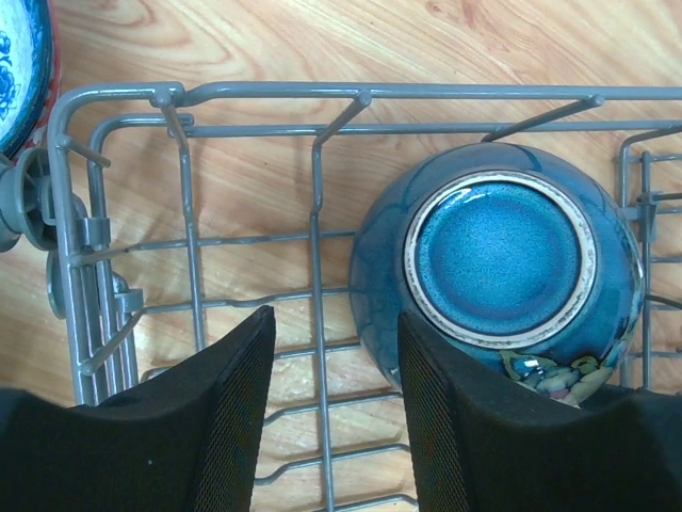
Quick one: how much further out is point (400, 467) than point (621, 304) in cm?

approx. 9.7 cm

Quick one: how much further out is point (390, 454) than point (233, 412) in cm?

approx. 15.8 cm

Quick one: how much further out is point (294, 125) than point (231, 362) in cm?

approx. 12.5 cm

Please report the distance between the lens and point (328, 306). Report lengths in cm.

approx. 23.3 cm

